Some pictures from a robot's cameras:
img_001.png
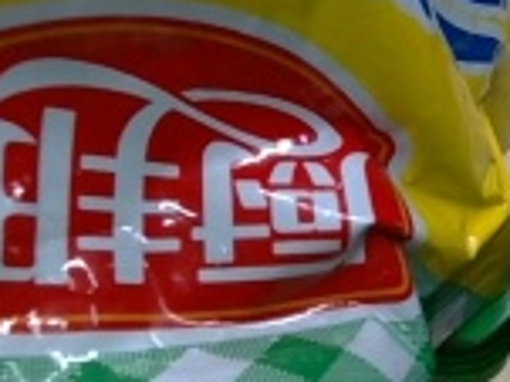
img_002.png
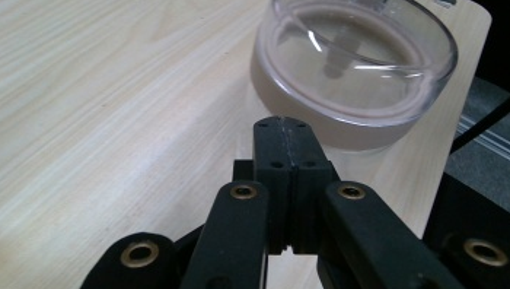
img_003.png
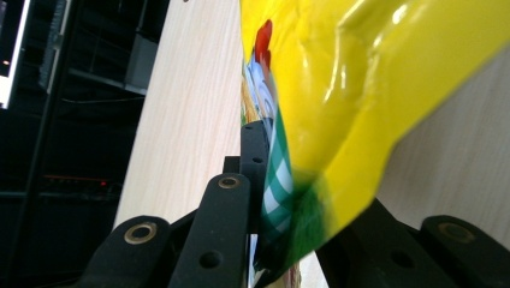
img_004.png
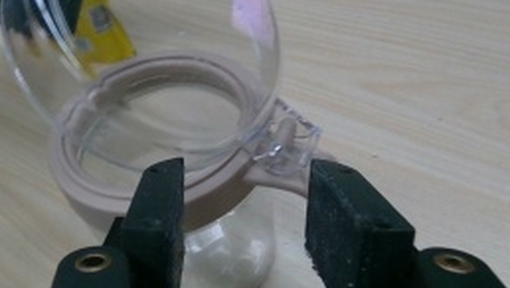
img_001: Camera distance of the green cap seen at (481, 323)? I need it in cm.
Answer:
8.8
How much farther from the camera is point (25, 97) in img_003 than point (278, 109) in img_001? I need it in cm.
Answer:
133.8
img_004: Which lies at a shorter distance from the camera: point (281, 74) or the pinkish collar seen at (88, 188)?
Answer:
pinkish collar seen at (88, 188)
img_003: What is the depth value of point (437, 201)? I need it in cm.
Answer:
13.5
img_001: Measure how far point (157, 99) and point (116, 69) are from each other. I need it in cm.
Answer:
0.4
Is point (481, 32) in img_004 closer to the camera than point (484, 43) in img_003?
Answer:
No.
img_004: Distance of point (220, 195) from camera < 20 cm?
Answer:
Yes.
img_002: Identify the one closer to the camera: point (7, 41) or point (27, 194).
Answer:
point (27, 194)
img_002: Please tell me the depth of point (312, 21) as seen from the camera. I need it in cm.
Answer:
15.3
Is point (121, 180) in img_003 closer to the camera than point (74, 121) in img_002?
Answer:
No.
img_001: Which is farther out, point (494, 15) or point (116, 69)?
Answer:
point (494, 15)
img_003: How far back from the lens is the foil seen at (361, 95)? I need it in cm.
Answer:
4.9
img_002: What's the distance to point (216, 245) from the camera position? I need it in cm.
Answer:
5.9
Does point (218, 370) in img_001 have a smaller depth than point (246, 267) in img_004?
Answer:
Yes.
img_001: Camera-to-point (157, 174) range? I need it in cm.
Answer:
6.6
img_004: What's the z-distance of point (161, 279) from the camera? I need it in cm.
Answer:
7.0
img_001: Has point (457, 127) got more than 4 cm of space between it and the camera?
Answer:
Yes.
